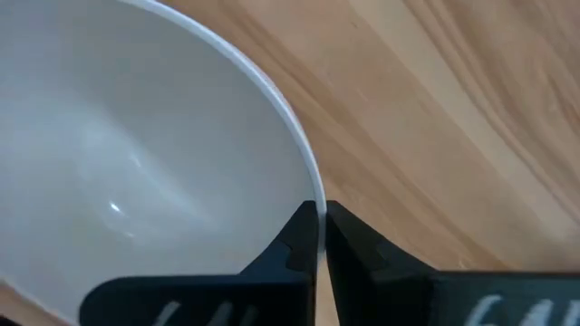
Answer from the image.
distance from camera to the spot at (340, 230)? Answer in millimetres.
Roughly 80 mm.
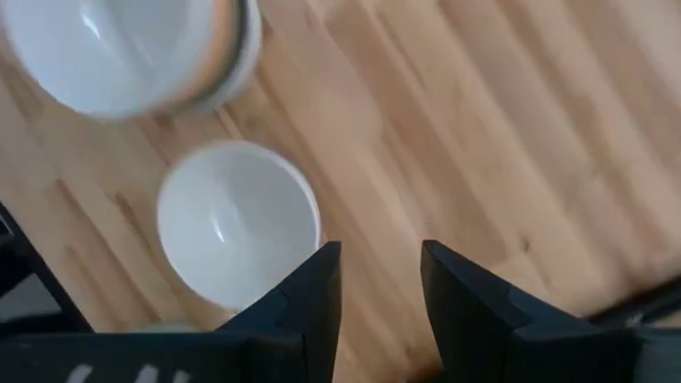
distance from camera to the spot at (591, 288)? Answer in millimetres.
Roughly 342 mm.
